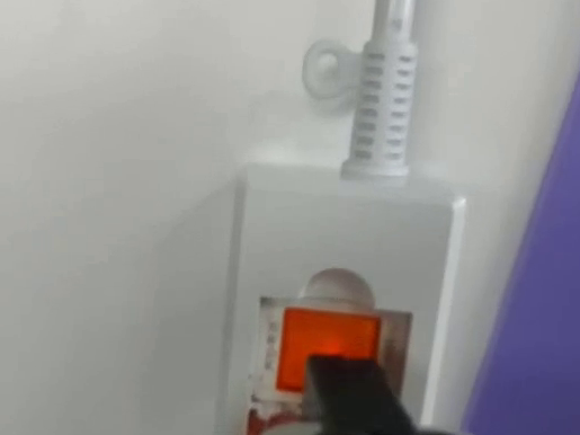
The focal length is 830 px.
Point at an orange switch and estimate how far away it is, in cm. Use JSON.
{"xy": [321, 330], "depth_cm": 18.2}
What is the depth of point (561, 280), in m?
0.210
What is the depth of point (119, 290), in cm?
22.6
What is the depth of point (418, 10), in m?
0.199
